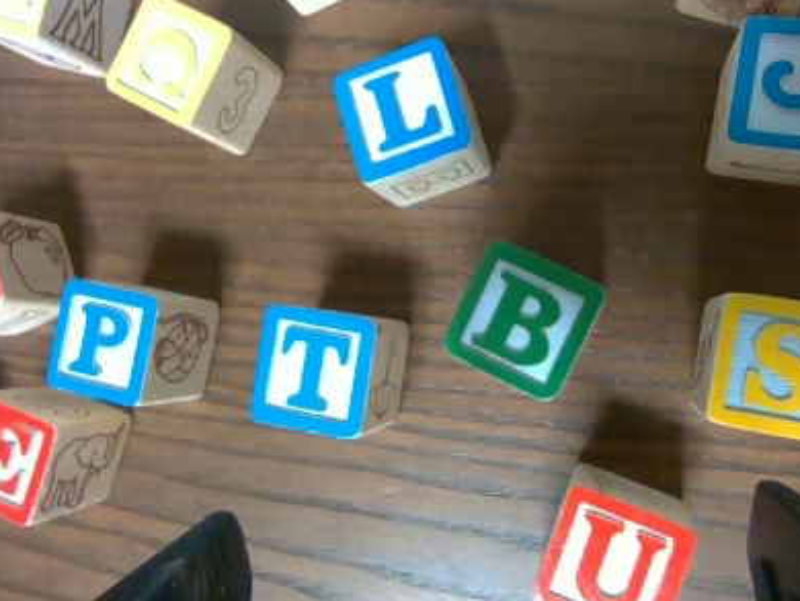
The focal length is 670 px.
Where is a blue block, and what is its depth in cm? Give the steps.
Pixel: (316, 343)
Edge pixels: (305, 431), (323, 311)
Size in pixels = √((323 − 305)² + (431 − 311)²) = 121 px
Real size ≈ 3.0 cm
Depth = focal length × real size / size in pixels = 670 × 3.0 / 121 = 16.6 cm
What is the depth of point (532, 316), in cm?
15.7
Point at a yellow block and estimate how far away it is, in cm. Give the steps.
Pixel: (782, 386)
Edge pixels: (775, 432), (794, 302)
Size in pixels = √((794 − 775)² + (432 − 302)²) = 131 px
Real size ≈ 2.9 cm
Depth = focal length × real size / size in pixels = 670 × 2.9 / 131 = 14.8 cm
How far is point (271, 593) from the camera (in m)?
0.198
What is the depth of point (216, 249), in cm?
20.6
